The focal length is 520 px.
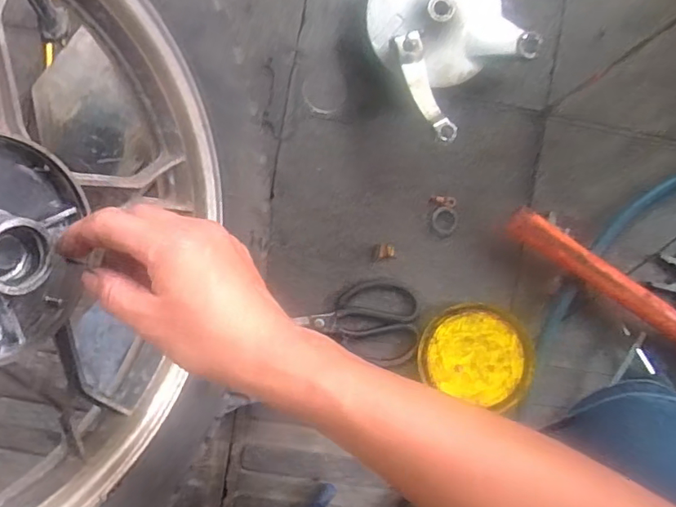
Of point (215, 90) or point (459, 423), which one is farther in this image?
point (215, 90)

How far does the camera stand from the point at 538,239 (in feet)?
1.867

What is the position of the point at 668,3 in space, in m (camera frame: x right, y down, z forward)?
(0.383, -0.290, 0.614)

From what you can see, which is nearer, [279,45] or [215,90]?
[215,90]

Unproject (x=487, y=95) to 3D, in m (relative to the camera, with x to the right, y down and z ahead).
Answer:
(0.173, -0.184, 0.607)

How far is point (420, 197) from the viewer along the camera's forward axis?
0.608 metres

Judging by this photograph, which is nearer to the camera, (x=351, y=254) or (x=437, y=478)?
(x=437, y=478)

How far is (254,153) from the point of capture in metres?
0.500

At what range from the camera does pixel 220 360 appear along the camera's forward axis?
0.263 metres

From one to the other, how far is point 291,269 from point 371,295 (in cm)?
9.7

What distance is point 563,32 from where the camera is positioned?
0.613 metres

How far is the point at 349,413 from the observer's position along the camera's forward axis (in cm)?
25.0

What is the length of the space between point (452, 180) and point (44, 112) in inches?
18.91

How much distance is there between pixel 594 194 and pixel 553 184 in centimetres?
5.3

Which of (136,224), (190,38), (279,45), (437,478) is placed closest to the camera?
(437,478)

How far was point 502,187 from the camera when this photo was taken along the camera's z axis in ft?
2.004

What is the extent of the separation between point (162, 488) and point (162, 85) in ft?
1.117

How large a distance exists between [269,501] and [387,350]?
218mm

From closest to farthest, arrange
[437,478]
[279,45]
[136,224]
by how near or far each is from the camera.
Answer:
[437,478]
[136,224]
[279,45]

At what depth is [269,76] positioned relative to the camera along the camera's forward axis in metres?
0.594

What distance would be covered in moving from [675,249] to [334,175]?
41.8 cm

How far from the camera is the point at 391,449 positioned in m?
0.246

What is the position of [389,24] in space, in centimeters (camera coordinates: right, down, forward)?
(5.5, -24.5, 55.7)
